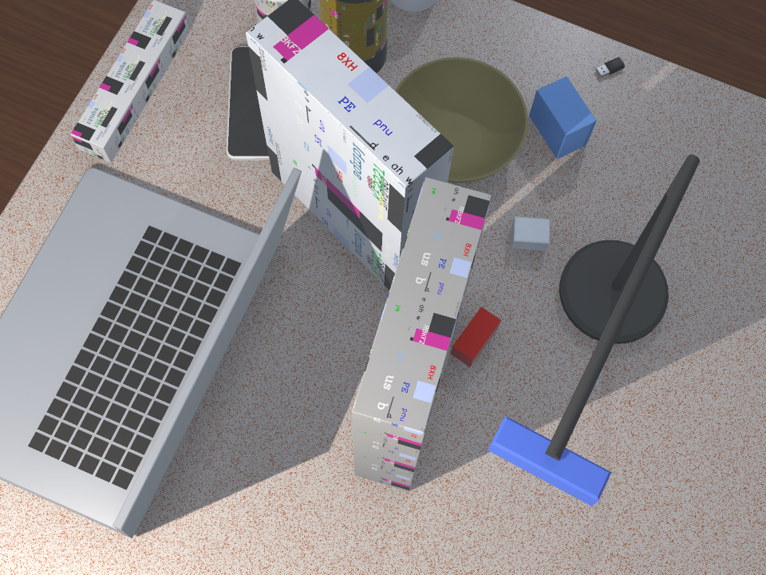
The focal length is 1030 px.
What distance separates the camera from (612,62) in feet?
3.949

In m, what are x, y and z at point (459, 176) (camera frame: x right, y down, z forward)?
(0.085, -0.124, 1.143)

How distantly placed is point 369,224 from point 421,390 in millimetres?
265

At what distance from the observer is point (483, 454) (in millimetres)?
1053

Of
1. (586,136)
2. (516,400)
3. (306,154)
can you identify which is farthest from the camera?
(586,136)

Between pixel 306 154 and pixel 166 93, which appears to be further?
pixel 166 93

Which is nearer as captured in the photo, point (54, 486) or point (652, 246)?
point (652, 246)

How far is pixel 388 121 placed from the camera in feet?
2.857

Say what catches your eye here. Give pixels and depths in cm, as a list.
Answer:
- block (531, 233): 111.2 cm
- box (416, 332): 79.7 cm

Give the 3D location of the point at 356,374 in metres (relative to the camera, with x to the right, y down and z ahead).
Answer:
(-0.028, 0.092, 1.079)

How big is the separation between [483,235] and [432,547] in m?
0.342

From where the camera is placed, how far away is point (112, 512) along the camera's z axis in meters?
1.015

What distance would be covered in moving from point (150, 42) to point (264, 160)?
0.188m

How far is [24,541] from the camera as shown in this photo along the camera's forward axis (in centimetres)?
101.6

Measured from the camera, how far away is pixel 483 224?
0.829 meters

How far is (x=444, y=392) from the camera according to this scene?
1074 millimetres

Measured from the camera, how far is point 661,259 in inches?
44.47

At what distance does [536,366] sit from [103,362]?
1.485ft
